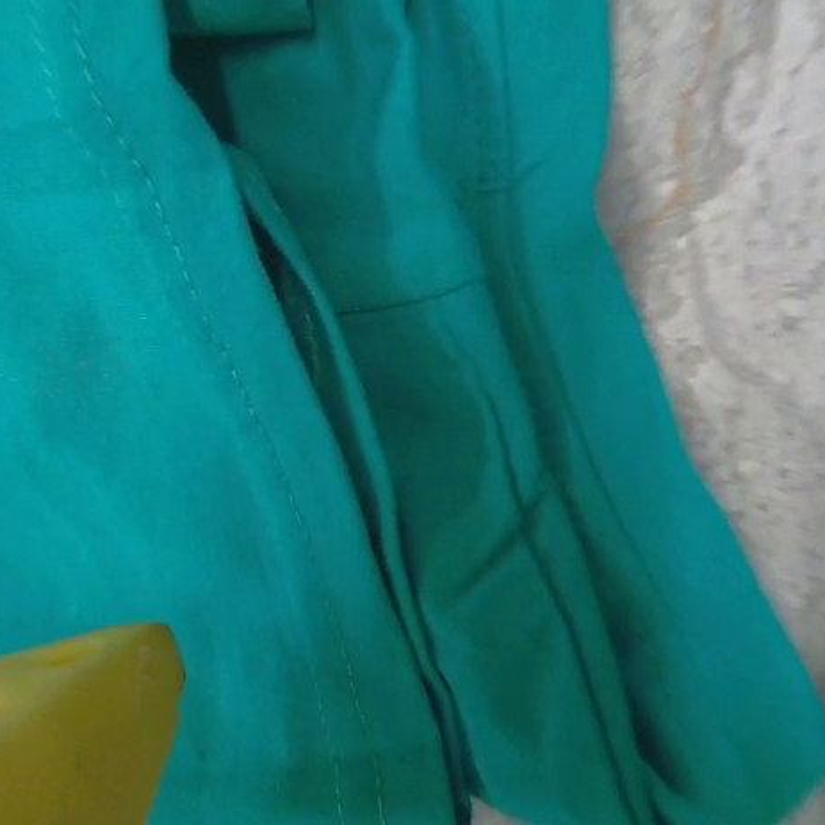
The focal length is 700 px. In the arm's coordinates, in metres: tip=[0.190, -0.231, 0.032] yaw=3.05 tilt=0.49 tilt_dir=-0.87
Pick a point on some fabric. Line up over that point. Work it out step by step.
Fabric: at (302, 396)
Spot straight below the gripper: (541, 636)
Error right in the picture ~ -0.031 m
Error up in the picture ~ 0.035 m
Picture right, in the arm's axes = (cos(yaw), sin(yaw)) = (cos(3.05), sin(3.05)) = (-0.996, 0.091)
Picture up, in the arm's axes = (-sin(yaw), cos(yaw)) = (-0.091, -0.996)
Move = error right * picture right + error up * picture up = -0.031 * (-0.996, 0.091) + 0.035 * (-0.091, -0.996) = (0.028, -0.038) m
Goal = tip + move = (0.190, -0.231) + (0.028, -0.038) = (0.218, -0.269) m
Length of the move = sqrt(0.028**2 + (-0.038)**2) = 0.047 m
Lined up to begin with (within 0.02 m)? 0.047 >= 0.02, so no
